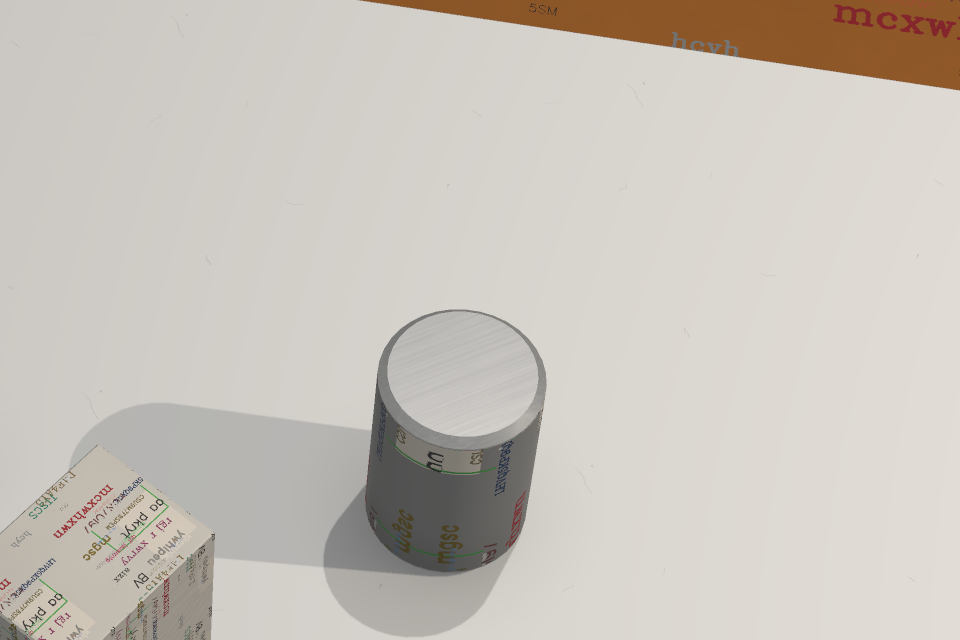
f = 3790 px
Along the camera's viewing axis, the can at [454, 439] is 163 cm out.
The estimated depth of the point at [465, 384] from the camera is 164 cm.
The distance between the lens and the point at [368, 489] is 171 cm.
